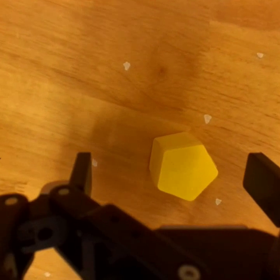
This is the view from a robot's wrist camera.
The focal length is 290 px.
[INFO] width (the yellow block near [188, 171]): 0.05 meters
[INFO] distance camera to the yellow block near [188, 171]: 0.19 meters
